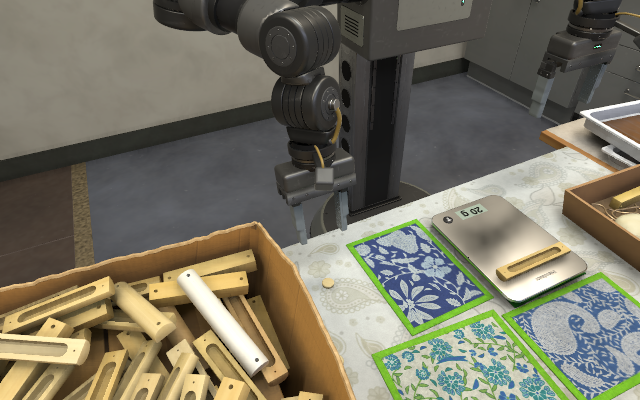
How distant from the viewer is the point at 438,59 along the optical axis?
3026 millimetres

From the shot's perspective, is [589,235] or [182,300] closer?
[182,300]

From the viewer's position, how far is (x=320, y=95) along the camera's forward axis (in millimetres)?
515

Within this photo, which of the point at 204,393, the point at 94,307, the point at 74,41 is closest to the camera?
the point at 204,393

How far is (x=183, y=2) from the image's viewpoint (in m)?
0.57

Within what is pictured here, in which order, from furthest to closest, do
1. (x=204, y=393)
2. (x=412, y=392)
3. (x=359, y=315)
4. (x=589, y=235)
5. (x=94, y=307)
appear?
(x=589, y=235) > (x=359, y=315) > (x=412, y=392) > (x=94, y=307) > (x=204, y=393)

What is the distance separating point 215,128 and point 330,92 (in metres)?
2.18

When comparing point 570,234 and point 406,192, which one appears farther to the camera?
point 406,192

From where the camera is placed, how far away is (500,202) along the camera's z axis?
80.8 cm

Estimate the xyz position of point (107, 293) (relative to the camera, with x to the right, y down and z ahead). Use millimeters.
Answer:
(-230, 101, 446)

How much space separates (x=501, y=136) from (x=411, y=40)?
5.529 ft

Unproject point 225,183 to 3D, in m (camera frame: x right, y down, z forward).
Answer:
(-0.496, -0.087, 2.167)

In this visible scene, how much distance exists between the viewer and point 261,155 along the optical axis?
2.36m

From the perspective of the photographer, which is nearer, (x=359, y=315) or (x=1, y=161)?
(x=359, y=315)

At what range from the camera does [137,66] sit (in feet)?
7.22

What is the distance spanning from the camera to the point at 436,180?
84.12 inches

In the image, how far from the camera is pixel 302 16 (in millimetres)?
477

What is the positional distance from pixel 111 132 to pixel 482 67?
250.0cm

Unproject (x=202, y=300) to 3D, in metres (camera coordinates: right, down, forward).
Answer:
(-0.129, 0.110, 0.452)

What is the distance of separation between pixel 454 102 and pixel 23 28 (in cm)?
245.8

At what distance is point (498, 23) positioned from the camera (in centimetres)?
265.2

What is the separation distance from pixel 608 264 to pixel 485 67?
97.31 inches

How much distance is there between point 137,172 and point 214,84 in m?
0.67
